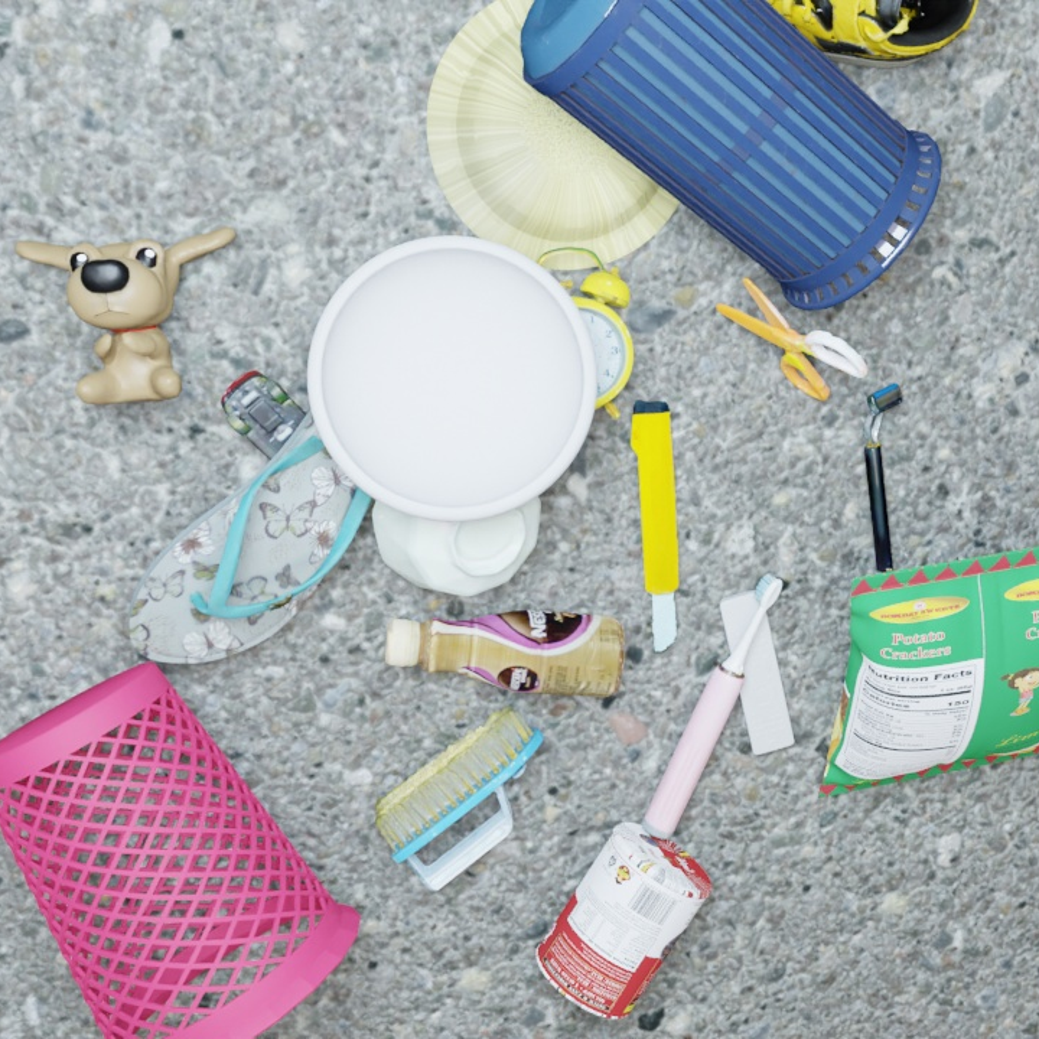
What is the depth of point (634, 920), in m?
0.959
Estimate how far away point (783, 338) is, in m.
0.914
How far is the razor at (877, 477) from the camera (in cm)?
99.7
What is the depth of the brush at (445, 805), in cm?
96.9
